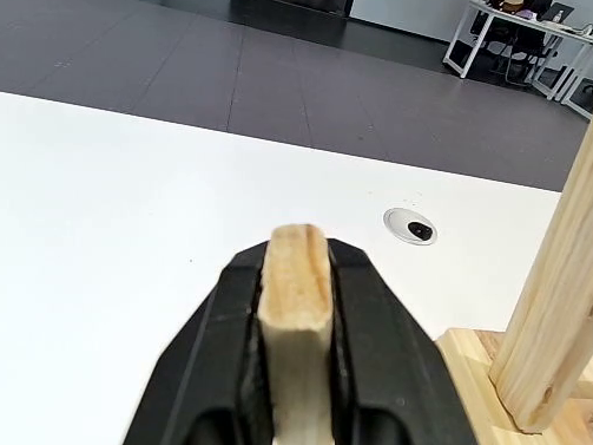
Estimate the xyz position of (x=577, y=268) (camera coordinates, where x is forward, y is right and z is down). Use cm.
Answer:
(14.5, 12.0, 2.0)

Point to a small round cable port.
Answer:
[410, 226]

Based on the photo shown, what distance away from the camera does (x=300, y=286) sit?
0.071 metres

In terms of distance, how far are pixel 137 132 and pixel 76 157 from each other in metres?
0.075

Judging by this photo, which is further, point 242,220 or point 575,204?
point 242,220

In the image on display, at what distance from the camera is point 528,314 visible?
0.173 m

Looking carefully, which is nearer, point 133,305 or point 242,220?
point 133,305

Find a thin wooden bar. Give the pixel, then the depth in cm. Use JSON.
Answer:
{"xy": [300, 299], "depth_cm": 6.8}

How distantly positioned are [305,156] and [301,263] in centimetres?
38.3

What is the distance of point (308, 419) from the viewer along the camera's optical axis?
70 mm

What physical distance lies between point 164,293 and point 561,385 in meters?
0.244

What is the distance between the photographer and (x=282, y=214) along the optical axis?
1.150 ft

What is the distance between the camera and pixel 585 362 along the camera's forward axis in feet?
0.527

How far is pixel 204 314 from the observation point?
6.7 centimetres

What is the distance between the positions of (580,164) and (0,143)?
441mm

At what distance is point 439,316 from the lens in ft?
0.940

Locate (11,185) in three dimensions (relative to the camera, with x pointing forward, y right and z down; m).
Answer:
(0.309, -0.231, -0.029)

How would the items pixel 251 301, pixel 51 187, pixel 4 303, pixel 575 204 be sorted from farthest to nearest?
pixel 51 187
pixel 4 303
pixel 575 204
pixel 251 301

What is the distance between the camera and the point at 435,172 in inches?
19.41
